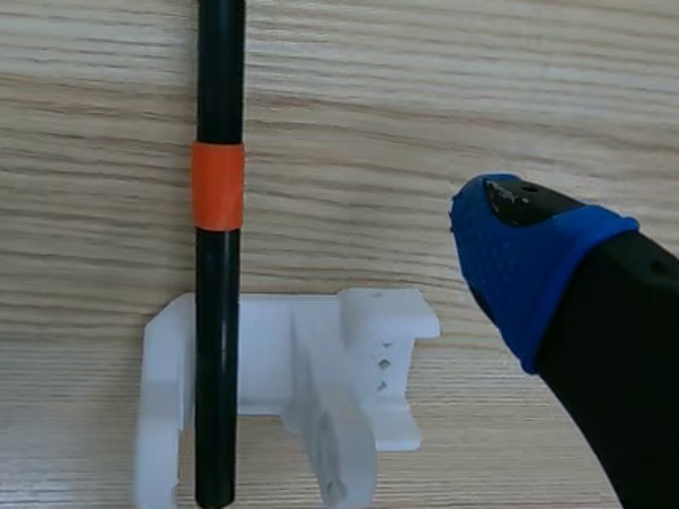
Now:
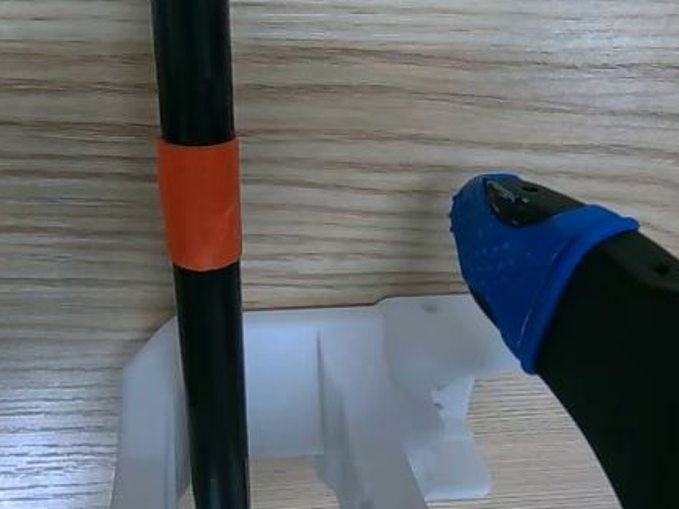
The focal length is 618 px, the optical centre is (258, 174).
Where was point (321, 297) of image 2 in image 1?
[293, 287]
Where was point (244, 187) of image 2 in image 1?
[241, 195]
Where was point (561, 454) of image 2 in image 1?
[485, 442]
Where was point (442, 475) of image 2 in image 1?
[383, 431]
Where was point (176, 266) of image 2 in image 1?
[198, 228]
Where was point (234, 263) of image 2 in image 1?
[238, 229]
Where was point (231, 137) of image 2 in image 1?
[241, 142]
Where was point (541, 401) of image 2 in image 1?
[465, 389]
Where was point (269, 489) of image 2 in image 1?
[246, 461]
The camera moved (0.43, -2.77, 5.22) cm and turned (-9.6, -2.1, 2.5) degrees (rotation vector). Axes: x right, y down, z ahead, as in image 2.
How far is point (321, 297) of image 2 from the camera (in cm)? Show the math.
Same point in image 1: (293, 287)
Lens distortion: small
Without the rotation = (293, 287) rotated by (9.6, 2.1, -2.5) degrees = (318, 180)
Disparity in y = 180 - 297 = -117 px
Pixels from centre = 180 - 174 = 6 px
Depth = (focal length * move down - pixels from centre * move ahead) / disparity = (618 * (-2.77) - 6 * 5.22) / (-117) = (-1711.86 - 31.32) / (-117) = -1743.18 / (-117) = 14.9 cm
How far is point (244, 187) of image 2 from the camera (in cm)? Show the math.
Same point in image 1: (241, 195)
Lens distortion: small
Without the rotation = (241, 195) rotated by (9.6, 2.1, -2.5) degrees = (262, 91)
Disparity in y = 91 - 187 = -96 px
Pixels from centre = 91 - 174 = -83 px
Depth = (focal length * move down - pixels from centre * move ahead) / disparity = (618 * (-2.77) - (-83) * 5.22) / (-96) = (-1711.86 - (-433.26)) / (-96) = -1278.6 / (-96) = 13.3 cm
